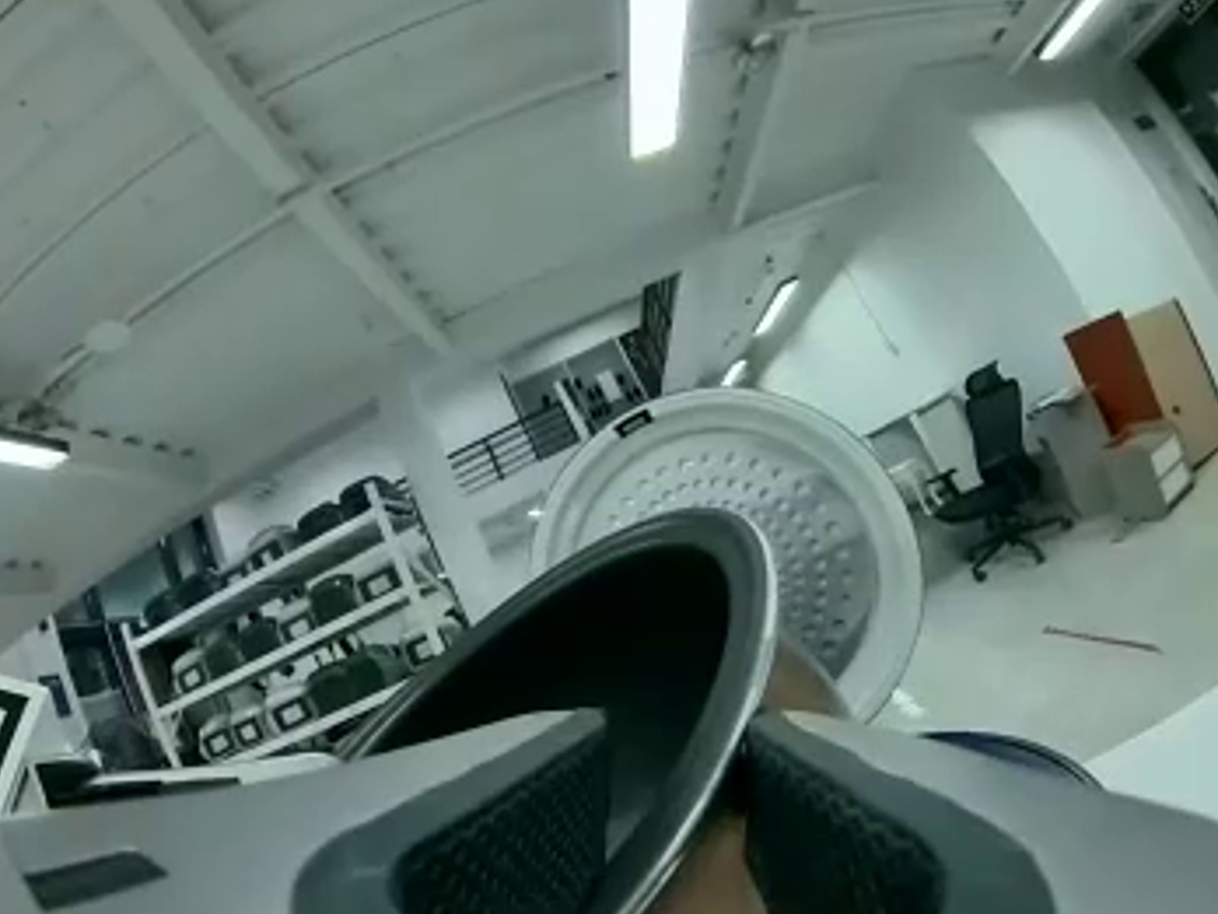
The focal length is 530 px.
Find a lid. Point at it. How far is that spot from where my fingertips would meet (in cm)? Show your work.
Where the fingertips would meet: at (648, 696), depth ≈ 10.7 cm
Lid: at (761, 478), depth ≈ 36.4 cm
Forward = object depth − fingertip depth = 36.4 − 10.7 = 25.7 cm
Right of the fingertips ≈ 6.2 cm
Down from the fingertips ≈ -3.2 cm
Total distance = √(forward² + right² + down²) = √(25.7² + 6.2² + (-3.2)²) = 26.6 cm
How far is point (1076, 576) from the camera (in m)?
2.118
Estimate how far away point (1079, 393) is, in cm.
247.4
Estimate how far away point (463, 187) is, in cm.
219.0
